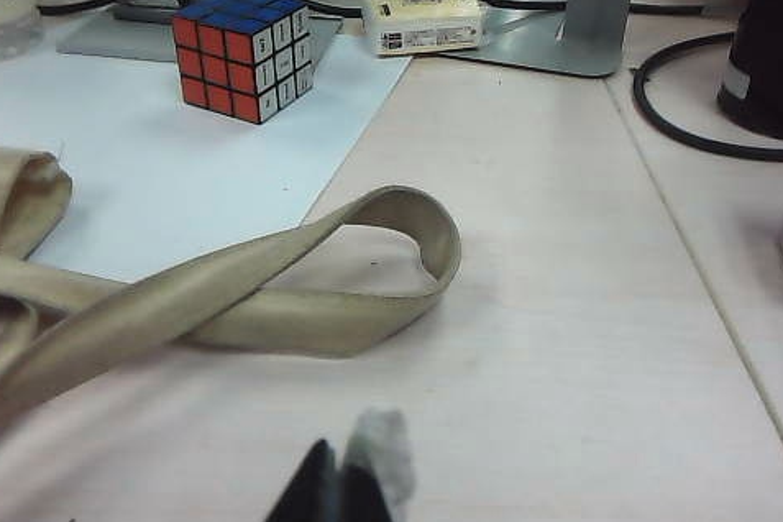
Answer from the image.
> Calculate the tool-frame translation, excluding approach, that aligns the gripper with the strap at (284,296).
Left 41 mm / down 112 mm
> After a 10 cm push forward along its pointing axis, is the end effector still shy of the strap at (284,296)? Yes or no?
Yes
